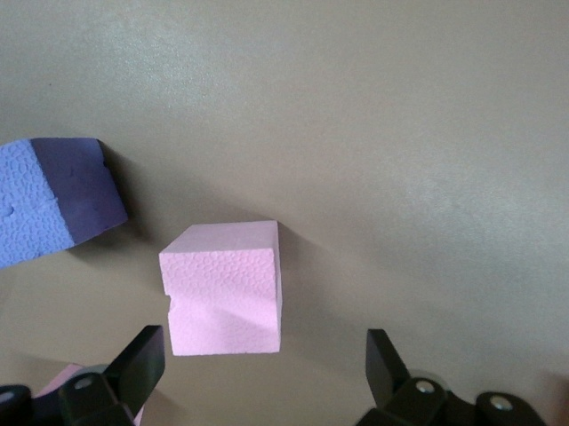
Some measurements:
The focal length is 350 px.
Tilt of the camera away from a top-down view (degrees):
11 deg
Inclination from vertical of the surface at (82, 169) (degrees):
1 deg
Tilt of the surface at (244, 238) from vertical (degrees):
1 deg
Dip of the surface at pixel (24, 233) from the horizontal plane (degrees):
1 deg
